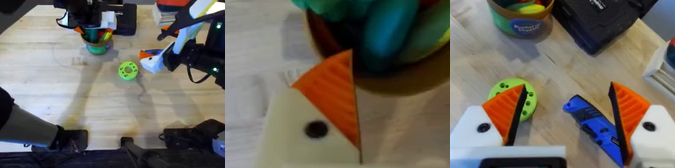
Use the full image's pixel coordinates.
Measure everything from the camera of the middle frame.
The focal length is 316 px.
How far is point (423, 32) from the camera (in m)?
0.24
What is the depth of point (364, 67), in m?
0.26
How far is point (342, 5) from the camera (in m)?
0.23
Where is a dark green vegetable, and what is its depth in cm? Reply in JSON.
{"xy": [388, 25], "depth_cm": 23.2}
